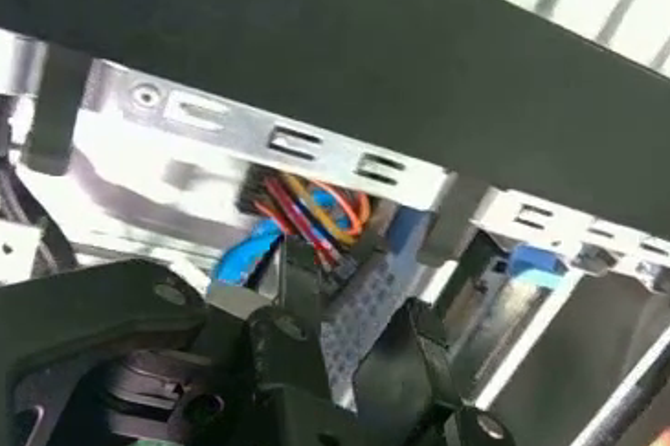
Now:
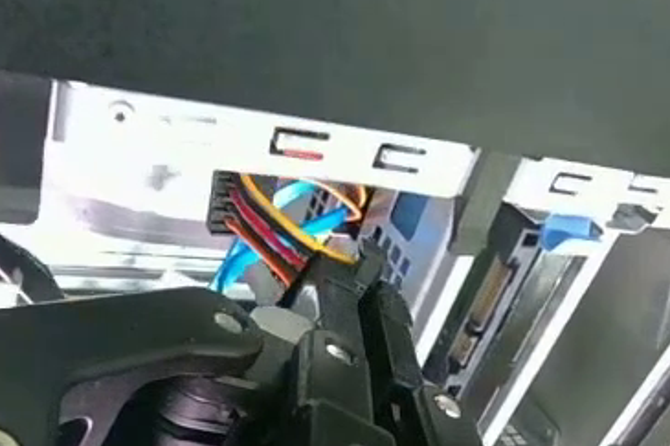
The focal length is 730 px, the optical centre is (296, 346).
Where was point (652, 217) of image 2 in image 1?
[613, 262]
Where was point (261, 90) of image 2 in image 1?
[267, 92]
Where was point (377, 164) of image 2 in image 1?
[359, 171]
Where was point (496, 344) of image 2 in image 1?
[462, 359]
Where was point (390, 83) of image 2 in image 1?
[377, 102]
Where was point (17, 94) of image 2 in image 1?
[67, 67]
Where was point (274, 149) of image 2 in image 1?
[271, 145]
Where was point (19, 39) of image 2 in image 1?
[73, 20]
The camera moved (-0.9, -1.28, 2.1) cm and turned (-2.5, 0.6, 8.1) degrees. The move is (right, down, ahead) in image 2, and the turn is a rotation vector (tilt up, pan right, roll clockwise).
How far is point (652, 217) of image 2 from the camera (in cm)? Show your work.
Same point in image 1: (613, 262)
Lens distortion: small
With the camera's turn undone = (613, 262) rotated by (2.5, -0.6, -8.1) degrees = (589, 187)
Disparity in x = 589 - 652 = -63 px
Pixels from centre = 589 - 296 = 293 px
Depth = (focal length × move right - pixels from centre × move ahead) / disparity = (730 × (-0.9) - 293 × 2.1) / (-63) = (-657 - 615.3) / (-63) = -1272.3 / (-63) = 20.2 cm
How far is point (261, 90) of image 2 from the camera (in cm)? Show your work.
Same point in image 1: (267, 92)
Lens distortion: small
With the camera's turn undone = (267, 92) rotated by (2.5, -0.6, -8.1) degrees = (220, 63)
Disparity in x = 220 - 261 = -41 px
Pixels from centre = 220 - 296 = -76 px
Depth = (focal length × move right - pixels from centre × move ahead) / disparity = (730 × (-0.9) - (-76) × 2.1) / (-41) = (-657 - (-159.6)) / (-41) = -497.4 / (-41) = 12.1 cm
